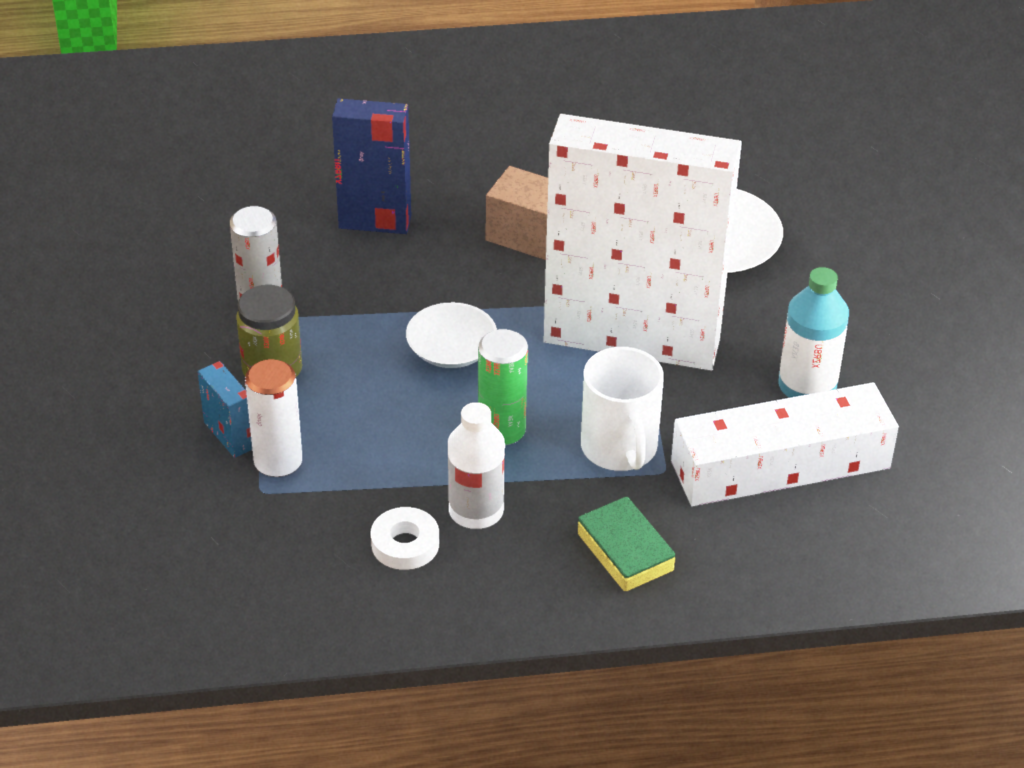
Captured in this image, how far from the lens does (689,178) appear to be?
224.5 cm

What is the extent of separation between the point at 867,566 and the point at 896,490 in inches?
4.69

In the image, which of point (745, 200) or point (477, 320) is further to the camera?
point (745, 200)

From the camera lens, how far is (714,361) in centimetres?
244.1

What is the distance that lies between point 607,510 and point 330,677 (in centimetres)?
35.0

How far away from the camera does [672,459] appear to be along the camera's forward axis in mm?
2317

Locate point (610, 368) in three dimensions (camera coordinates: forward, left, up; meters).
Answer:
(2.315, -0.109, 0.017)

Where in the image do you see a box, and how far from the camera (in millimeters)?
(372, 165), 2529 millimeters

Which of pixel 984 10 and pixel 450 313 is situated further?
pixel 984 10

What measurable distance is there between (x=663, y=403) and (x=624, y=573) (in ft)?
0.94

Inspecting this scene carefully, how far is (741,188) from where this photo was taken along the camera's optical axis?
105.19 inches

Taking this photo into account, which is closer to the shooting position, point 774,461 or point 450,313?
point 774,461

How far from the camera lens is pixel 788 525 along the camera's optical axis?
225.7cm

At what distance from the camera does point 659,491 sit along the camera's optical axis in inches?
90.20

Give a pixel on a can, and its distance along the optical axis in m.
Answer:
[255,248], 2.404 m

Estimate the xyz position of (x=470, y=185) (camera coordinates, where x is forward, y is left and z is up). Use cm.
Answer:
(267.0, 5.3, 25.2)

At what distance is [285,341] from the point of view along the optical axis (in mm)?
2354

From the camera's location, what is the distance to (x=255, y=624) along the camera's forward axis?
7.056 ft

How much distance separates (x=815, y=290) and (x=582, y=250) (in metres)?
0.26
